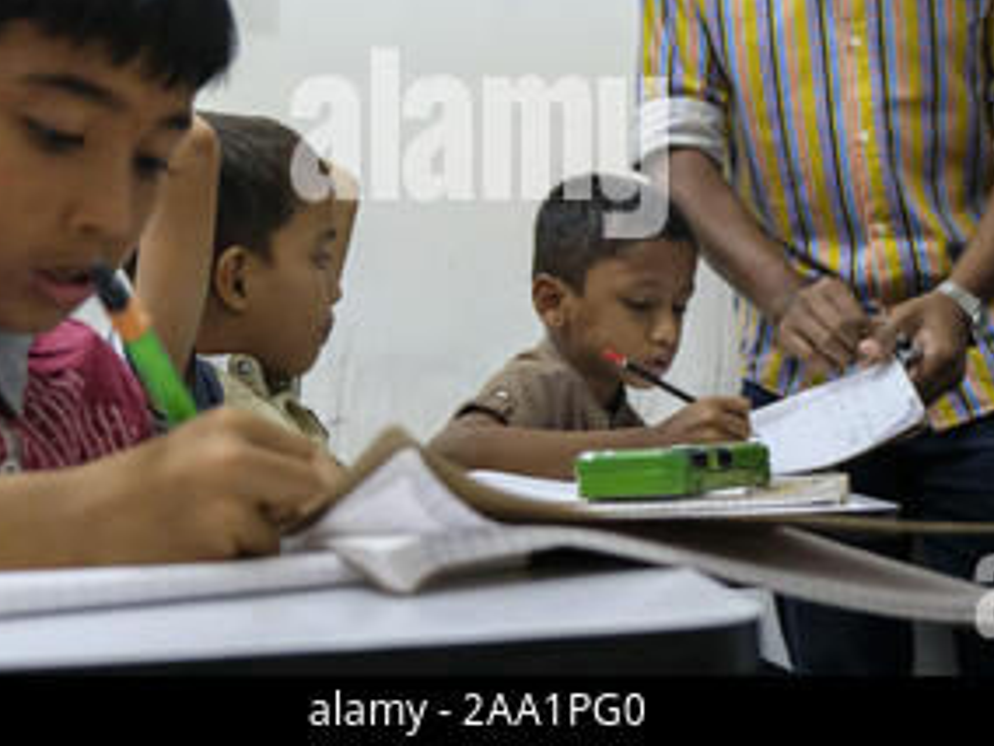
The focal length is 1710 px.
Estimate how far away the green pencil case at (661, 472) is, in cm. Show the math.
Opposite edges: (575, 479), (771, 467)
Actual size ≈ 16.0 cm
Apparent size = √((771 - 575)² + (479 - 467)²) = 196 px
Distance from the camera = focal length × actual size / apparent size = 1710 × 16.0 / 196 = 139.6 cm
